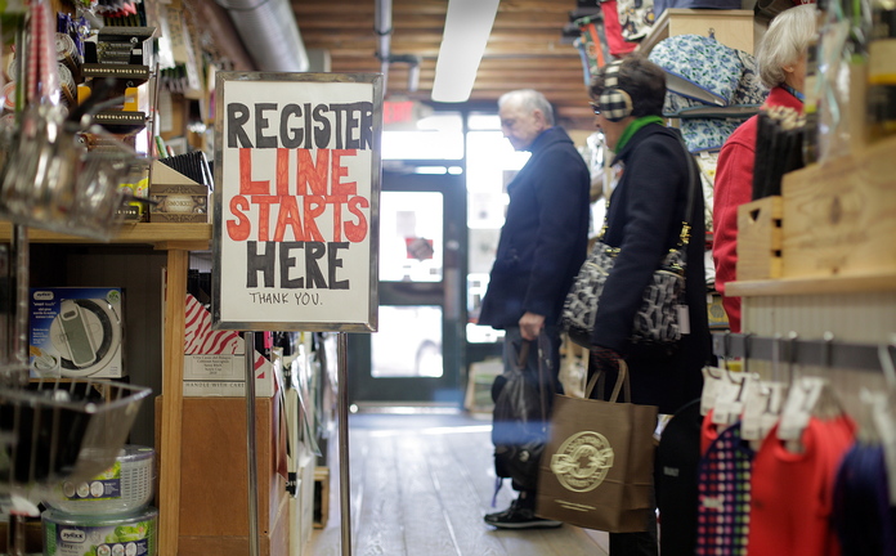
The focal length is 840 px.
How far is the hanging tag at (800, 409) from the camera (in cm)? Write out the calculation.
Endpoints: (811, 377), (784, 440)
Real size ≈ 9.9 cm
Size in the image = √((811 - 784)² + (440 - 377)²) = 69 px
Depth = focal length · real size / size in the image = 840 · 9.9 / 69 = 120.5 cm
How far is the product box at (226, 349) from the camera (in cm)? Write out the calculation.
Endpoints: (190, 293), (190, 396)
Real size ≈ 25.0 cm
Size in the image = 396 - 293 = 103 px
Depth = focal length · real size / size in the image = 840 · 25.0 / 103 = 203.9 cm
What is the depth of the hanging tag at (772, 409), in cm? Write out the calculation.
Endpoints: (772, 381), (764, 438)
Real size ≈ 8.7 cm
Size in the image = √((772 - 764)² + (438 - 381)²) = 58 px
Depth = focal length · real size / size in the image = 840 · 8.7 / 58 = 126.0 cm
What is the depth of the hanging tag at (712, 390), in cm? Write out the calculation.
Endpoints: (718, 367), (701, 415)
Real size ≈ 8.9 cm
Size in the image = √((718 - 701)² + (415 - 367)²) = 51 px
Depth = focal length · real size / size in the image = 840 · 8.9 / 51 = 146.6 cm
